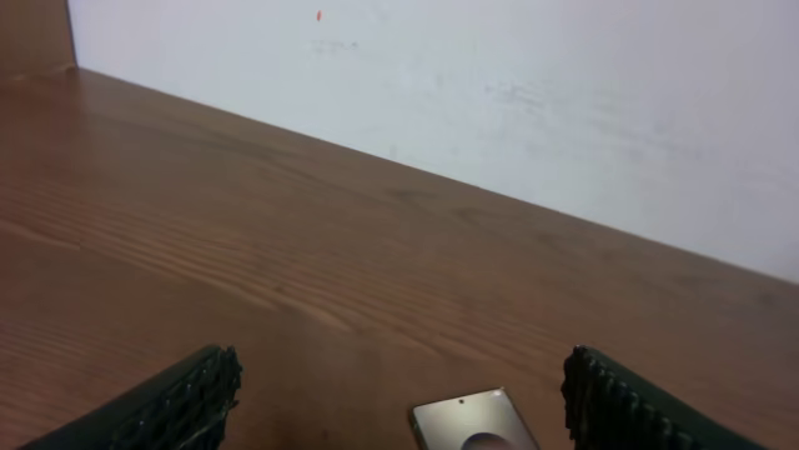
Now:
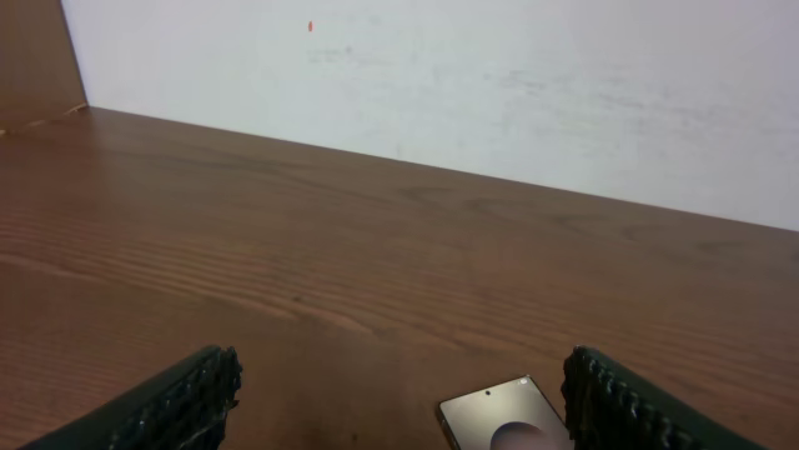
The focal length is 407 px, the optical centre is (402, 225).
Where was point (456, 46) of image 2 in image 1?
[461, 56]
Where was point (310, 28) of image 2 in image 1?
[318, 17]
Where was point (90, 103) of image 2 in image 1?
[79, 63]
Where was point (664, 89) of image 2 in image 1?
[656, 123]
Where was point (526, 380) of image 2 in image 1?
[499, 392]
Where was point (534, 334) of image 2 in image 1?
[510, 347]
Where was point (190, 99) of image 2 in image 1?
[186, 73]
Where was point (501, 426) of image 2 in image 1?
[471, 436]
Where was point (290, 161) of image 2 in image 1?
[282, 149]
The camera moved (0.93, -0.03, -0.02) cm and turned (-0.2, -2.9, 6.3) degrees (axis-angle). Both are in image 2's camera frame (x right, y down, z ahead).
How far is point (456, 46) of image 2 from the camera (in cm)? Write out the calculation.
Match in image 1: (461, 56)
Lens distortion: small
Corrected for the turn = (461, 56) rotated by (0.2, 2.9, -6.3) degrees = (463, 46)
Shift in x = 463 − 456 = 7 px, too small to triangulate
Depth by eye ≈ 52.5 cm
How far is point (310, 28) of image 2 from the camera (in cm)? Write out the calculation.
Match in image 1: (318, 17)
Lens distortion: small
Corrected for the turn = (318, 17) rotated by (0.2, 2.9, -6.3) degrees = (317, 27)
Shift in x = 317 − 310 = 7 px, too small to triangulate
Depth by eye ≈ 53.1 cm
